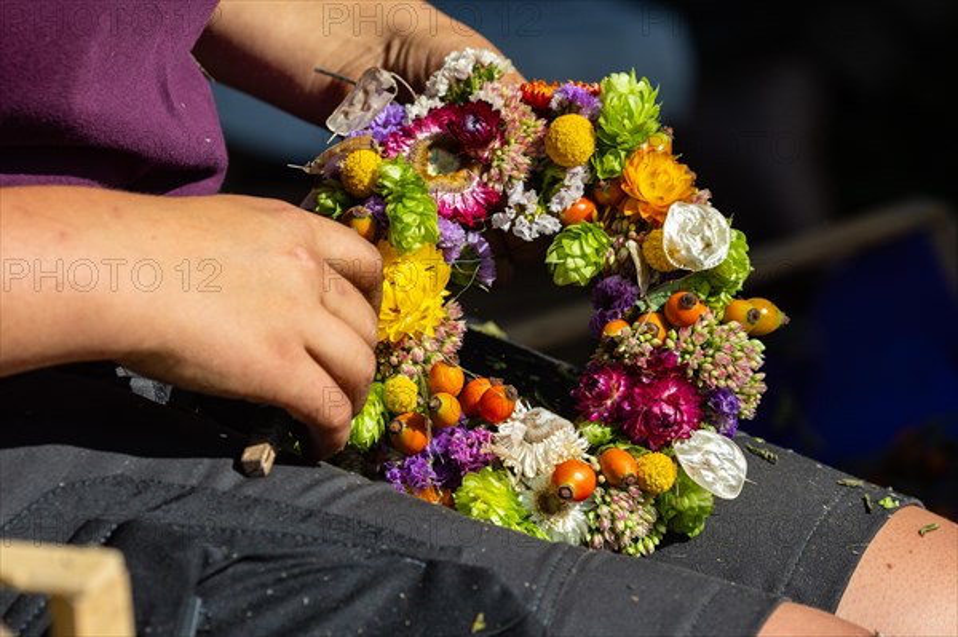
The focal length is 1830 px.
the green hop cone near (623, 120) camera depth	85.0 centimeters
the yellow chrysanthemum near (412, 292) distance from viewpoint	83.4 centimeters
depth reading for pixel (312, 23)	96.6 centimeters
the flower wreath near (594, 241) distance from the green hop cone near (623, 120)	5.8 centimeters
